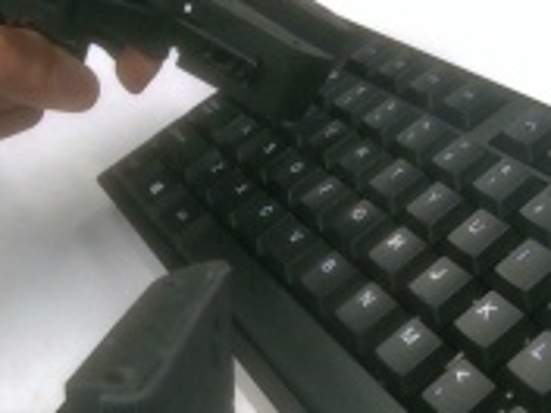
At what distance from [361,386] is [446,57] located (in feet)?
0.57

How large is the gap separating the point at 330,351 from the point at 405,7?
0.21 metres

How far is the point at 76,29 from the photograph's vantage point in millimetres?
186

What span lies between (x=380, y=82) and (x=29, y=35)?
0.12 metres

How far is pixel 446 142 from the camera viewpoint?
22.2 cm

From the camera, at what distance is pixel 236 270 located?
0.22 meters

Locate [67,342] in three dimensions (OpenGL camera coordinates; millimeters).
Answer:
(-74, -49, -251)

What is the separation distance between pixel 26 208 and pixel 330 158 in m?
0.16

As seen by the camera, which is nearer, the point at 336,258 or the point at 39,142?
the point at 336,258

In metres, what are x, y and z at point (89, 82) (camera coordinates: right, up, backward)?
(-0.061, 0.041, -0.242)

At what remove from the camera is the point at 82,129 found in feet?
1.17

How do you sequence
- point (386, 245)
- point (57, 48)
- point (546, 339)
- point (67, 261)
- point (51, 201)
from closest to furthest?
point (546, 339), point (386, 245), point (57, 48), point (67, 261), point (51, 201)

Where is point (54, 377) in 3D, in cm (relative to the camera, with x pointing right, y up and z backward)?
(-7.5, -5.9, -24.0)

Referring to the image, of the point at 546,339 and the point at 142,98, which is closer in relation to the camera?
the point at 546,339

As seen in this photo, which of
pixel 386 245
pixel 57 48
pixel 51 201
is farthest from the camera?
pixel 51 201

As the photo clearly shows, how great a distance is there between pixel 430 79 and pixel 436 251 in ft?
0.25

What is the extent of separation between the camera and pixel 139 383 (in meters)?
0.07

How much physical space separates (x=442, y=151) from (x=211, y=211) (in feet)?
0.28

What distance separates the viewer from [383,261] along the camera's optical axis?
0.633ft

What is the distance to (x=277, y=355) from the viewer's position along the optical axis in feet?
0.62

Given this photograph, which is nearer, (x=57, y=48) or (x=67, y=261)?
(x=57, y=48)

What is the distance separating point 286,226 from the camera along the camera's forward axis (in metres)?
0.22

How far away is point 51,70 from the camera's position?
0.750 ft
